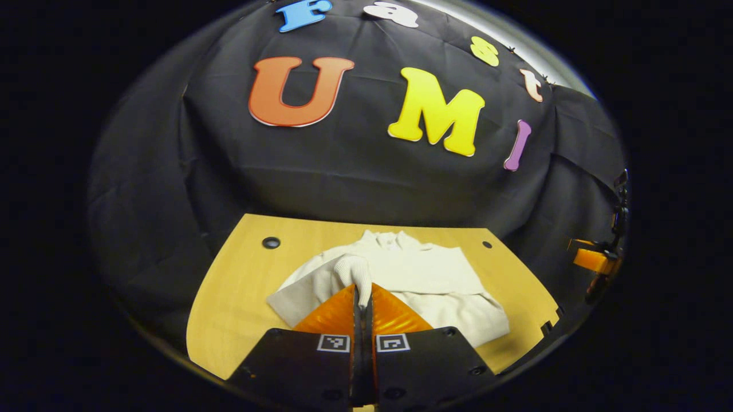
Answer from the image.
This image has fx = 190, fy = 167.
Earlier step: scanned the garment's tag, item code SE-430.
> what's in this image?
A fisheye wrist view of a gripper with orange fingers holding part of a cream garment on a light wood-colored table, with black fabric and colorful letters behind it.
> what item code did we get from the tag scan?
The tag scan gave item code SE-430.
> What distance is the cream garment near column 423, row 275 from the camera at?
About 43.9 cm.
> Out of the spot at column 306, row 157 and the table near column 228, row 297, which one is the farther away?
The spot at column 306, row 157 is more distant.
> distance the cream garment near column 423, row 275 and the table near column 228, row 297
That's roughly 47.6 cm.
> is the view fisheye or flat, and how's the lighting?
Fisheye with dark corners, table well lit
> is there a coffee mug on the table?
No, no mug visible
